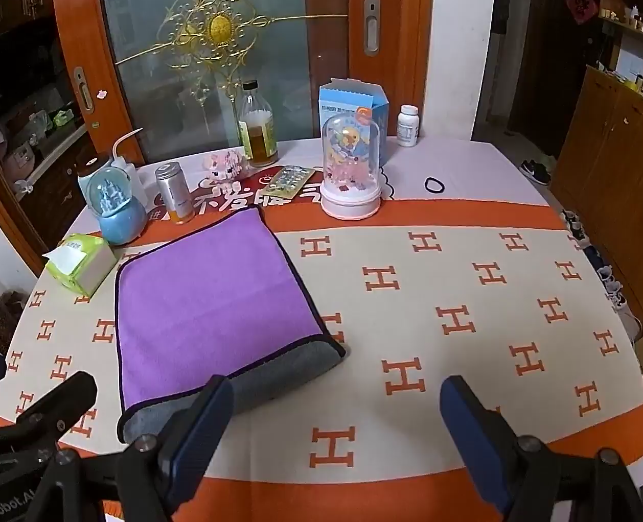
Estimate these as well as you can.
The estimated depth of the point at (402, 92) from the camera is 0.687 m.
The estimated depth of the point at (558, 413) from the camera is 0.270 m.
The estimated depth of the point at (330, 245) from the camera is 0.488 m.
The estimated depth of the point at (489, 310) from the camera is 0.385 m.
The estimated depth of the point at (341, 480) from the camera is 0.257 m.
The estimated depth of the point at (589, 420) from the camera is 0.251 m.
